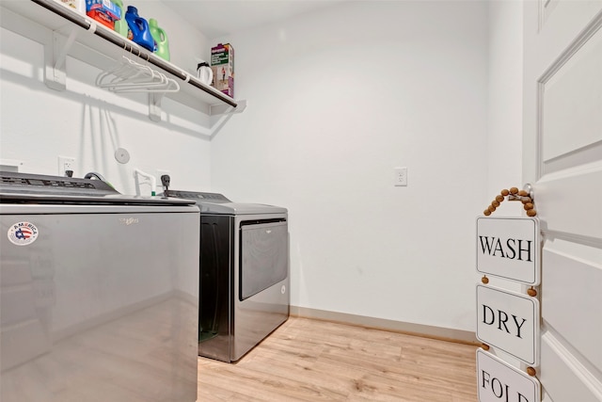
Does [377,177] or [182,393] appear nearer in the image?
[182,393]

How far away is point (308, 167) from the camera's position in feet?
6.82

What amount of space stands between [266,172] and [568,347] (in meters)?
1.91

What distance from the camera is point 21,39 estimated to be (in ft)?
4.16

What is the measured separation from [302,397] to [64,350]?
2.94 feet

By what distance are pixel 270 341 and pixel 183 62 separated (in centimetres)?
206

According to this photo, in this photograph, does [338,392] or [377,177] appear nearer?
[338,392]

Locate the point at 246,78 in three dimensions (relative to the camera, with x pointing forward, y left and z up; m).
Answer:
(2.28, 0.43, 0.98)

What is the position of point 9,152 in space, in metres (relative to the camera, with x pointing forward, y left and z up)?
(1.23, 1.25, 0.21)

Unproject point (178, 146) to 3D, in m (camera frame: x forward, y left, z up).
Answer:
(2.10, 0.90, 0.40)

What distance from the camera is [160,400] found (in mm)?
986

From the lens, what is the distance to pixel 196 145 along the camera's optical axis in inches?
89.2

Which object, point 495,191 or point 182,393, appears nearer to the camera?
point 182,393

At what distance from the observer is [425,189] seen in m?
1.79

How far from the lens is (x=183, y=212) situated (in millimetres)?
1085

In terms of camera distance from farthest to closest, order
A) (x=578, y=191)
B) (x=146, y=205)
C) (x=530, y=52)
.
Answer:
(x=146, y=205)
(x=530, y=52)
(x=578, y=191)

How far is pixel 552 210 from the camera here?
0.58m

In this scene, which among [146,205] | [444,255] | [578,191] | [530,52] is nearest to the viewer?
[578,191]

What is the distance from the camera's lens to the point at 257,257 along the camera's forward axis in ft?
5.49

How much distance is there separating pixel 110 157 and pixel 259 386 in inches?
57.5

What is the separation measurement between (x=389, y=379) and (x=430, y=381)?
7.2 inches

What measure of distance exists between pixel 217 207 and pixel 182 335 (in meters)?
0.67

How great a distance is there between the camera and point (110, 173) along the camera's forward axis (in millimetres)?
1647
